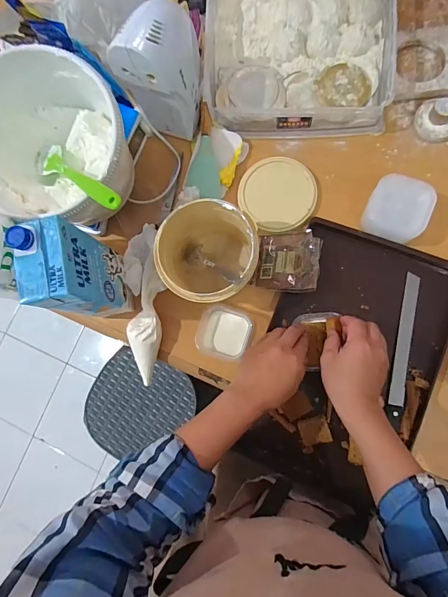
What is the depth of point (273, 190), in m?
0.53
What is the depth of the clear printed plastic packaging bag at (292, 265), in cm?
51.2
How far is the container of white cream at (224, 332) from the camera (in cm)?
51.6
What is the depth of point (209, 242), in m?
0.42
